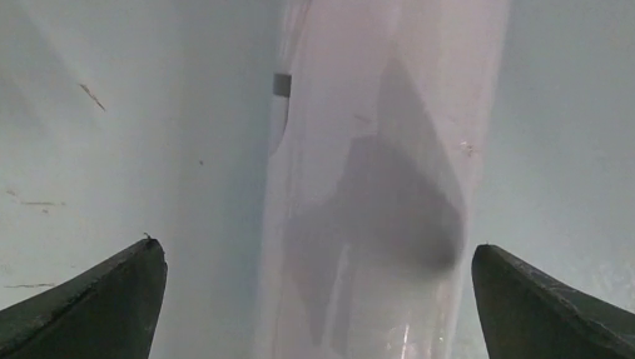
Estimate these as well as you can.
- Report the depth value at the surface at (x=49, y=128). Give it in centimetres.
- About 17.1 cm
- Report the depth value at the surface at (x=139, y=175). Give it in centimetres.
- About 18.1 cm
- Report the depth value at the surface at (x=79, y=199). Give it in centimetres.
- About 17.8 cm
- Report the depth value at the surface at (x=168, y=14). Give it in centimetres.
- About 17.4 cm
- Report the depth value at the surface at (x=150, y=111). Give it in centimetres.
- About 17.8 cm
- Report the depth value at the surface at (x=396, y=148). Give it in centimetres.
- About 19.4 cm
